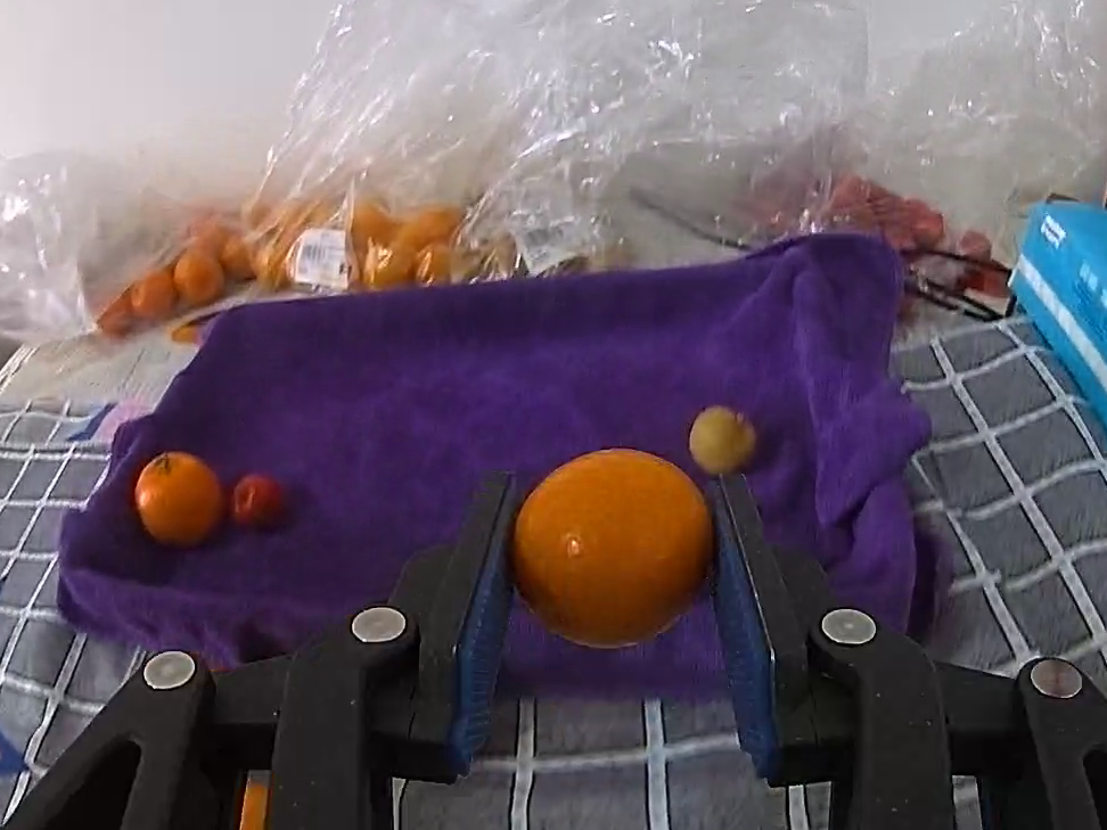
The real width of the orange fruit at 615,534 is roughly 3 cm.
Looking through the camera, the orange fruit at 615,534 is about 10 cm away.
